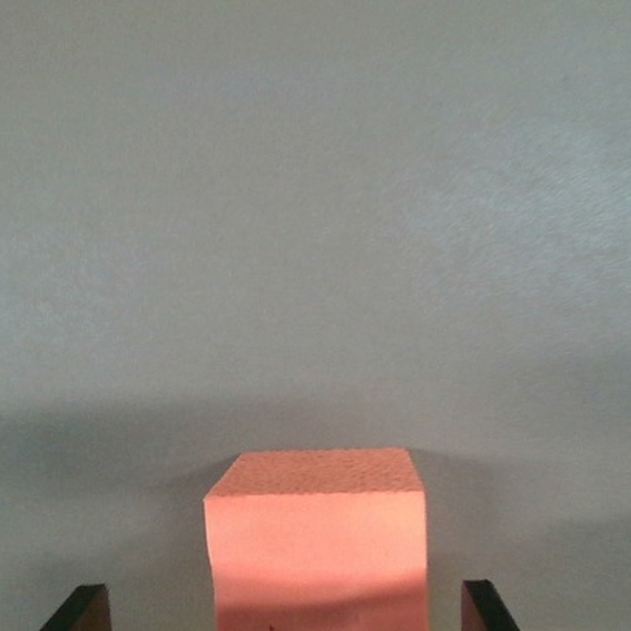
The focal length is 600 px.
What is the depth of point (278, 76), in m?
0.21
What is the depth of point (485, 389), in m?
0.21
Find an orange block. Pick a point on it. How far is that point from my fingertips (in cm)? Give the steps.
Where the fingertips would meet: at (288, 590), depth ≈ 16.4 cm
Orange block: at (315, 531), depth ≈ 16.0 cm
Ahead = object depth - fingertip depth = 16.0 - 16.4 = -0.4 cm
Right of the fingertips ≈ 0.8 cm
Down from the fingertips ≈ -1.7 cm
Total distance = √(ahead² + right² + down²) = √((-0.4)² + 0.8² + (-1.7)²) = 1.9 cm
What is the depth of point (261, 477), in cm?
18.0
